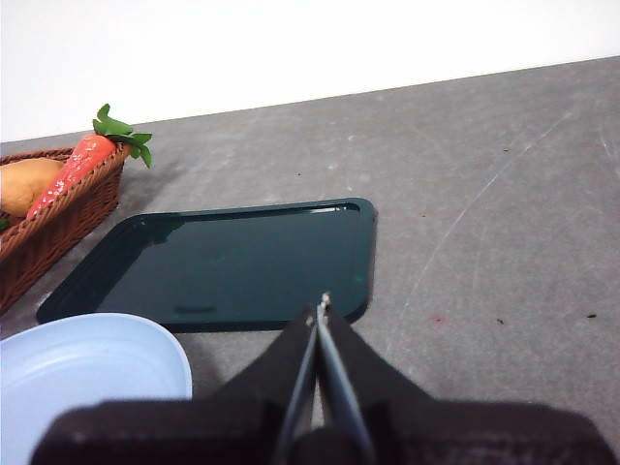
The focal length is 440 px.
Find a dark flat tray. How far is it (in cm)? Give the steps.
Position in the image: (233, 266)
Edges: (61, 283), (374, 259)
Size in the image = √((374 - 61)² + (283 - 259)²) = 314 px
True size ≈ 27.2 cm
Distance = focal length · true size / size in the image = 440 · 27.2 / 314 = 38.1 cm
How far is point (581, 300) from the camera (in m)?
0.275
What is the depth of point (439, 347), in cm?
26.5
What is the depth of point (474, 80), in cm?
66.6
